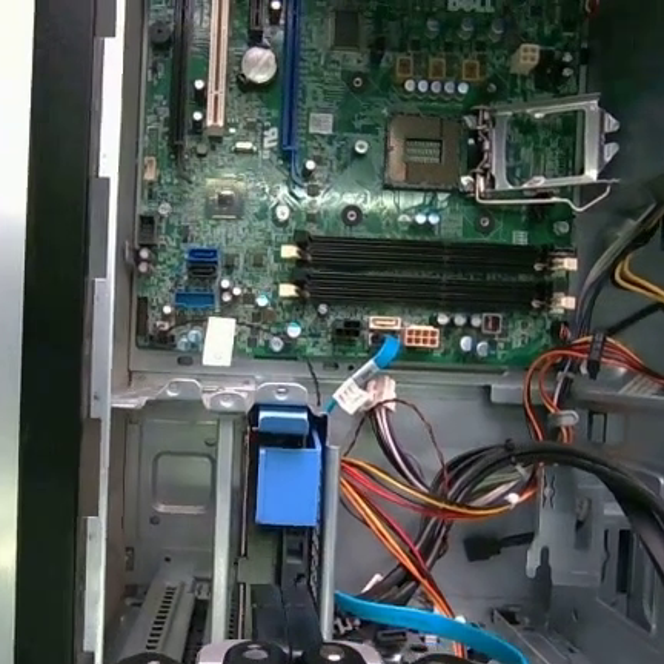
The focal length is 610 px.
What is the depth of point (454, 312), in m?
0.340
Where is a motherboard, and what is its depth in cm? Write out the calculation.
Location: (340, 199)
Edges: (139, 183), (578, 183)
Size in the image = 578 - 139 = 439 px
Actual size ≈ 23.8 cm
Distance = focal length · actual size / size in the image = 610 · 23.8 / 439 = 33.1 cm
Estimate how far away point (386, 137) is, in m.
0.340
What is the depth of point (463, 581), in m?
0.364
